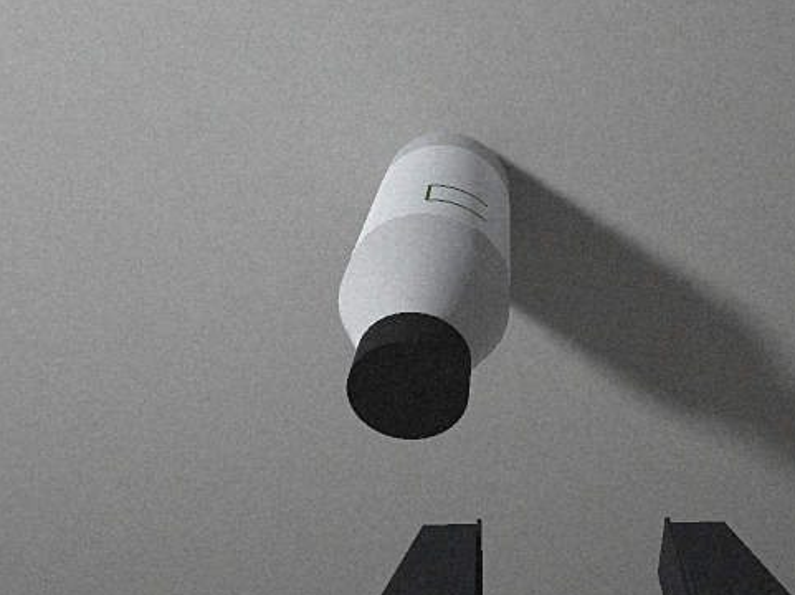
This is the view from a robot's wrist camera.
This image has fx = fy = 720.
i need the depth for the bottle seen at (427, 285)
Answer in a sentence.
Relative to the camera, the bottle seen at (427, 285) sits at a depth of 190 millimeters.
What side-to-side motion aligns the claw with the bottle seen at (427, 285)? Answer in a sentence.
For the fingers to line up with the bottle seen at (427, 285), the hand should shift 30 millimeters left.
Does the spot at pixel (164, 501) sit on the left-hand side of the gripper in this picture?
yes
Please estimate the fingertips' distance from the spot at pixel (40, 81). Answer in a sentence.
The distance separating the spot at pixel (40, 81) from the fingertips is 263 millimeters.
